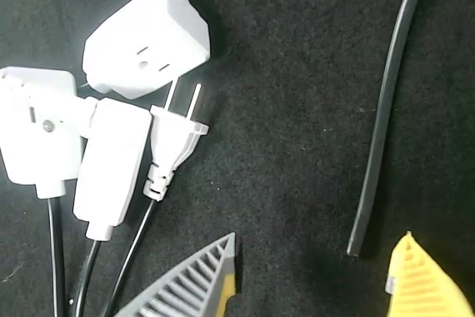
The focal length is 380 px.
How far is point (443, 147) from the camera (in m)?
0.130
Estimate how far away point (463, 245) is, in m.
0.125
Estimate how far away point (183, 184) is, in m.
0.171
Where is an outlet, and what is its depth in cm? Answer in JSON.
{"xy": [146, 41], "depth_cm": 15.3}
